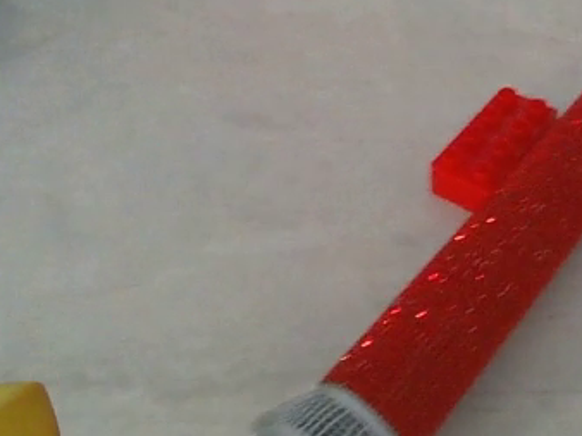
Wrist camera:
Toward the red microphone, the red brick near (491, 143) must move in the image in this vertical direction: down.
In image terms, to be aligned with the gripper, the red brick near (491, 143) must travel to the left.
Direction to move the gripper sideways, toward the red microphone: right.
